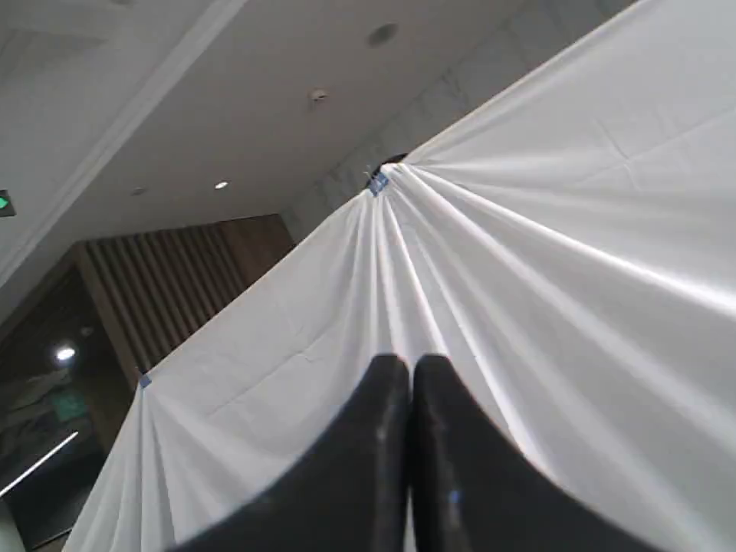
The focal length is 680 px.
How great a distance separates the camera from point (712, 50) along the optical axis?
1.080 m

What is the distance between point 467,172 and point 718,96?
0.456 m

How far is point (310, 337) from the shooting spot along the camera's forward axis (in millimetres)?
1467

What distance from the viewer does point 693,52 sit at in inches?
43.35

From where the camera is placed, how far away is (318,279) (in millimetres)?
1433

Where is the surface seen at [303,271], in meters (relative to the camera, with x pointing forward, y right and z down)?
(1.461, -0.135, -0.009)

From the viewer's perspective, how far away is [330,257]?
141.2 centimetres

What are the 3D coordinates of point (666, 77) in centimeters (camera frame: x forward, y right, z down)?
(113.5, 50.5, -33.6)

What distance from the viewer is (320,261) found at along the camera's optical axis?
4.677 feet

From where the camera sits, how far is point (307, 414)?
1.489m

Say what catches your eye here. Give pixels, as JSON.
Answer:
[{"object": "white drape", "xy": [602, 230]}]

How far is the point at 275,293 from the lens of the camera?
5.012 feet

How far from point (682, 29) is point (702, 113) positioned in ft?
0.474
